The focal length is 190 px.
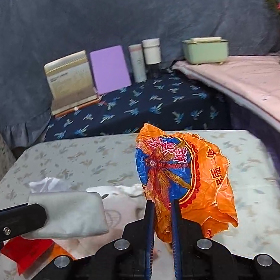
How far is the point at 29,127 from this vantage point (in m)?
0.87

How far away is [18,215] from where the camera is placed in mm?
110

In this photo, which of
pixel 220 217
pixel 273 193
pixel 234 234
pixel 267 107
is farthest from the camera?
pixel 267 107

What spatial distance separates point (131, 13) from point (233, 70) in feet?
1.75

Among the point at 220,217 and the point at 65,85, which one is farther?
the point at 65,85

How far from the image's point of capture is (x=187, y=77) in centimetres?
89.2

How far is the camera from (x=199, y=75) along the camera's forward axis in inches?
28.16

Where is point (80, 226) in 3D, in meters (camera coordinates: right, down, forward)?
(-0.050, 0.067, 0.141)

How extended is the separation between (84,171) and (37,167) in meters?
0.17

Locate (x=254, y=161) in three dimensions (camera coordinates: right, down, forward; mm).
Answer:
(213, 38, 320)

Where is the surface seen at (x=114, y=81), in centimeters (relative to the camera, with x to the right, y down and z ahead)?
(-12.4, -27.8, 89.2)

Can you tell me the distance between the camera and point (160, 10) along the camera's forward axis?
2.563ft

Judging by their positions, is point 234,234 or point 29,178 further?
point 29,178

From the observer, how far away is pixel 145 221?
0.09 metres

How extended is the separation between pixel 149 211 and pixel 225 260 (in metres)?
0.05

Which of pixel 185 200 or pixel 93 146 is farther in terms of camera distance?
pixel 93 146

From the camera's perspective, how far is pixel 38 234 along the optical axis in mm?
126

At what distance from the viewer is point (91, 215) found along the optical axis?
5.81 inches

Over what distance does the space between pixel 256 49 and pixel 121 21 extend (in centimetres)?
76.2

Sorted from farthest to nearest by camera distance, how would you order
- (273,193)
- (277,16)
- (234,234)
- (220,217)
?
(277,16) > (273,193) > (234,234) > (220,217)

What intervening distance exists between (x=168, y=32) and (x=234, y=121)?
20.99 inches

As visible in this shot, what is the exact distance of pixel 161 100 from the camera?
0.70 metres

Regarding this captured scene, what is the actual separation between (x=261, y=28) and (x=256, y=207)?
1.06 metres
